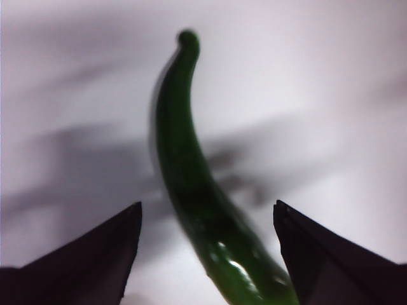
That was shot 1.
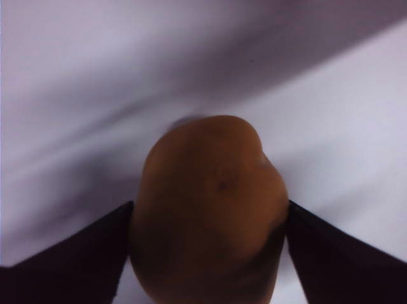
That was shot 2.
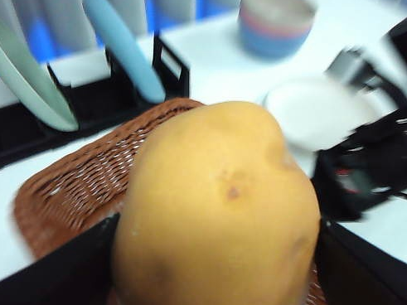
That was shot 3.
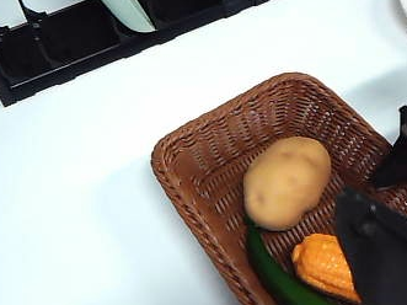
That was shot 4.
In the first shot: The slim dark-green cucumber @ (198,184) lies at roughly one hundred forty-eight millimetres from the camera.
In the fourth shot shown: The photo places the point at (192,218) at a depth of five hundred fourteen millimetres.
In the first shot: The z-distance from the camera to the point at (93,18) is one hundred sixty-six millimetres.
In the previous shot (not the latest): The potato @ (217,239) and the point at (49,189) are three hundred fifty-one millimetres apart.
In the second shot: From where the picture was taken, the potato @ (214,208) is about ninety-three millimetres away.
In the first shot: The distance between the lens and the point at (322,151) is one hundred eighty-four millimetres.
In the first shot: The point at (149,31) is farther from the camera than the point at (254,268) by thirty millimetres.
